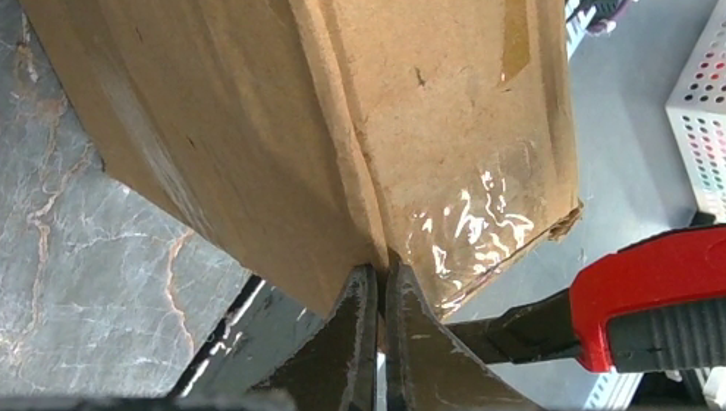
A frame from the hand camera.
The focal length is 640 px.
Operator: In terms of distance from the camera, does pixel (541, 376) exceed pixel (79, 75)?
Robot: Yes
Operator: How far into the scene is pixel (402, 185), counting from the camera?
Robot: 13.8 centimetres
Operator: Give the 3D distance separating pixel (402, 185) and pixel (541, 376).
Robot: 52.5 centimetres
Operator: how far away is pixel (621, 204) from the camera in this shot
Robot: 63.9 centimetres
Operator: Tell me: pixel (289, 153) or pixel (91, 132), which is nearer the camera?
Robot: Pixel (289, 153)
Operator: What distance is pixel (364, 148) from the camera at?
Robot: 12.9 centimetres
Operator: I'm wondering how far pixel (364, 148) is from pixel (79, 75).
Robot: 14.7 centimetres
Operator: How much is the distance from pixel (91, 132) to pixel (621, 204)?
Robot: 53.2 centimetres
